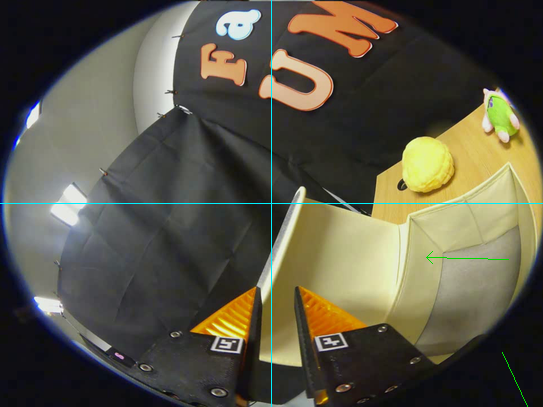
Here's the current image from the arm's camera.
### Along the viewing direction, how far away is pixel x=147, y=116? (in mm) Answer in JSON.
{"estimate_mm": 1924}

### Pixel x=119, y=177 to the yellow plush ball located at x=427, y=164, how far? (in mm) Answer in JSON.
{"estimate_mm": 1446}

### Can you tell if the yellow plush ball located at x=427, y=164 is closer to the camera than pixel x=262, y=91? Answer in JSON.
{"estimate": true}

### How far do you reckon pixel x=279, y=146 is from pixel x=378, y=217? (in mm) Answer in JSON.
{"estimate_mm": 672}

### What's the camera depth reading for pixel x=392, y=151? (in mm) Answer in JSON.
{"estimate_mm": 622}

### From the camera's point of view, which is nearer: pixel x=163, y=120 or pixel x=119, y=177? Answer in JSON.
{"estimate": "pixel x=119, y=177"}

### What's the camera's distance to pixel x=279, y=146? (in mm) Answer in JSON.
{"estimate_mm": 977}

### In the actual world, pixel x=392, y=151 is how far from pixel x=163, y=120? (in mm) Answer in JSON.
{"estimate_mm": 1476}

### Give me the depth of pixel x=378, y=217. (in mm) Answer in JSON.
{"estimate_mm": 558}

